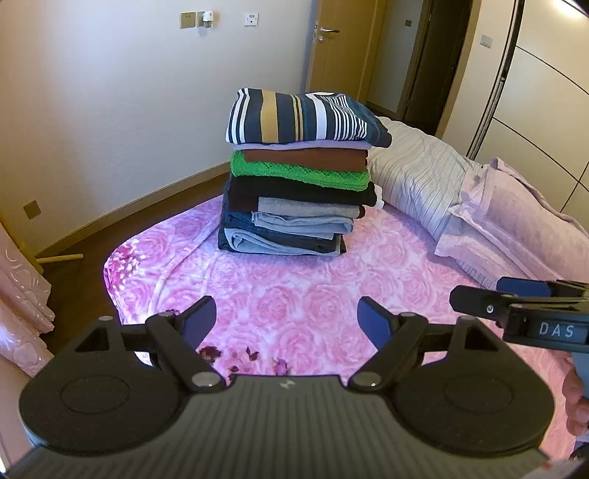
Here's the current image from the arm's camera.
> Let me know the depth of the pink rose-patterned bed cover at x=316, y=294. Reply in plain English.
The z-distance from the camera to the pink rose-patterned bed cover at x=316, y=294 is 0.654 m.
> Which of the wooden door at x=335, y=48 and the grey striped quilt at x=423, y=177 is at the greater distance from the camera? Reply in plain English.
When the wooden door at x=335, y=48 and the grey striped quilt at x=423, y=177 are compared by camera distance, the farther is the wooden door.
> From where the camera sits, does the dark floor at x=88, y=259 lie nearer than the spot at x=430, y=18?
Yes.
> Tell me the distance from the viewpoint to the spot at x=485, y=98. Reply in plain English.
The distance between the lens and the spot at x=485, y=98 is 1.479 m.
> In terms of depth, which comes first from the camera: the spot at x=116, y=280 or the spot at x=479, y=250? Reply in plain English.
Between the spot at x=479, y=250 and the spot at x=116, y=280, the nearer to the camera turns out to be the spot at x=116, y=280.
> The spot at x=387, y=286 and the spot at x=460, y=370: which of them is farther from the lens? Reply in plain English.
Comparing the spot at x=387, y=286 with the spot at x=460, y=370, the object at greater depth is the spot at x=387, y=286.
> what is distance of the spot at x=142, y=153 to the camera
Reply in plain English.
The spot at x=142, y=153 lies at roughly 1.299 m from the camera.
